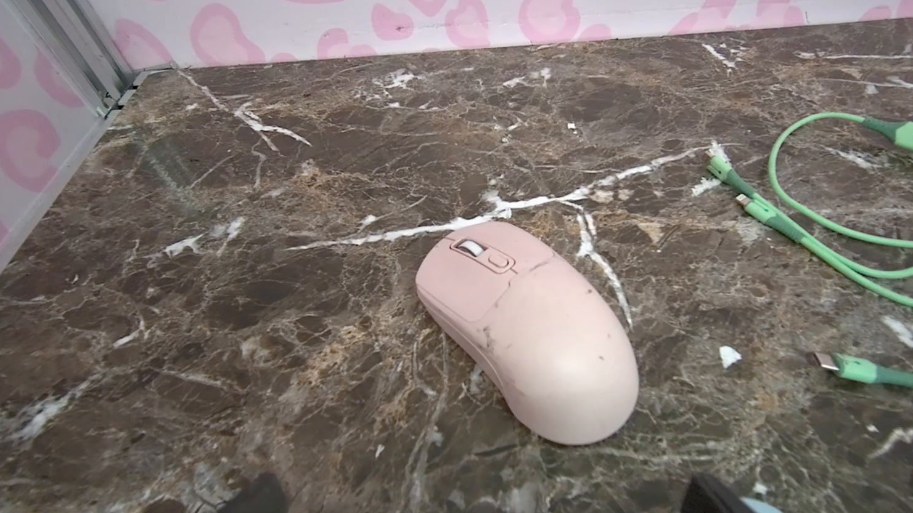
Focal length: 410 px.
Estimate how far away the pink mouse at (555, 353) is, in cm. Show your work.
Real size ~ 10.7 cm
Edges: (454, 232), (618, 428)
Apparent size = sqrt((618 - 454)**2 + (428 - 232)**2) = 256 px
Depth = focal length * real size / apparent size = 410 * 10.7 / 256 = 17.1 cm
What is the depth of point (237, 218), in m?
0.245
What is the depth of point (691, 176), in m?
0.260
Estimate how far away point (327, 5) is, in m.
0.363
